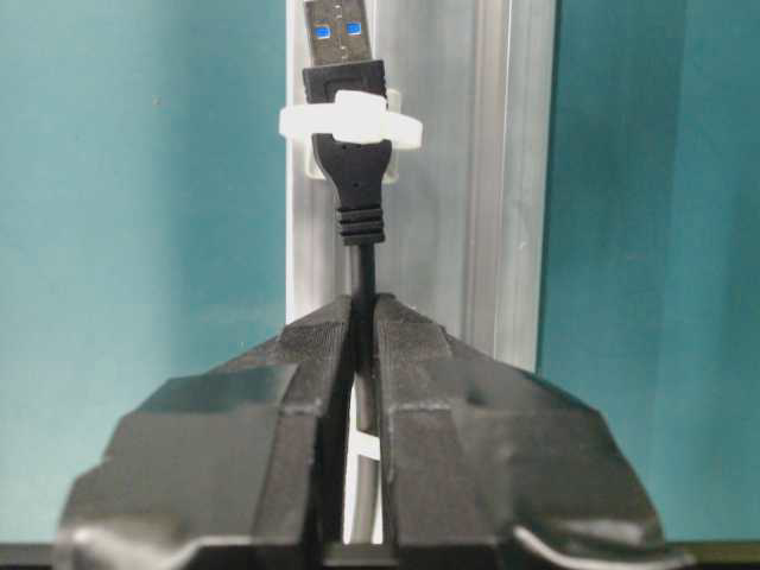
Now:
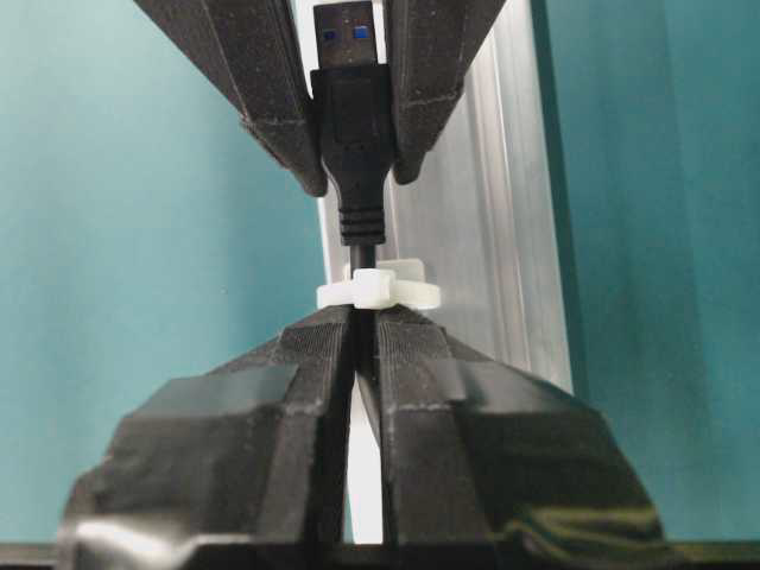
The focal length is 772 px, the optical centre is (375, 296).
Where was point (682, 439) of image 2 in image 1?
[635, 323]
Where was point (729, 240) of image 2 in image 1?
[723, 120]
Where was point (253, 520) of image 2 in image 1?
on the gripper
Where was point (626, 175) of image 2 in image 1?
[631, 31]
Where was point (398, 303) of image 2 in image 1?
moved
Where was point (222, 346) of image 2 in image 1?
[156, 164]
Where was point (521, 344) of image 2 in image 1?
[499, 202]
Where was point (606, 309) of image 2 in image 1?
[584, 177]
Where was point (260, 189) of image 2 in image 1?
out of view
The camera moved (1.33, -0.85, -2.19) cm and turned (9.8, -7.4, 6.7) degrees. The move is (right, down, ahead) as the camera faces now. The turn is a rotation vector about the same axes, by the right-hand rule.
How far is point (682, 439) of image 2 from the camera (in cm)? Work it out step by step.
In image 1: (635, 323)
Lens distortion: small
With the camera's turn undone = (635, 323) rotated by (-9.8, 7.4, -6.7) degrees = (767, 423)
Shift in x = 767 − 682 = 85 px
Pixels from centre = 767 − 375 = 392 px
Depth = (focal length × move right − pixels from centre × move ahead) ÷ shift = (772 × 1.33 − 392 × (-2.19)) ÷ 85 = (1026.76 − (-858.48)) ÷ 85 = 1885.24 ÷ 85 = 22.2 cm
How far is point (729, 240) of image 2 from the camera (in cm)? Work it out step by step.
In image 1: (723, 120)
Lens distortion: small
With the camera's turn undone = (723, 120) rotated by (-9.8, 7.4, -6.7) degrees = (822, 201)
Shift in x = 822 − 729 = 93 px
Pixels from centre = 822 − 375 = 447 px
Depth = (focal length × move right − pixels from centre × move ahead) ÷ shift = (772 × 1.33 − 447 × (-2.19)) ÷ 93 = (1026.76 − (-978.93)) ÷ 93 = 2005.69 ÷ 93 = 21.6 cm
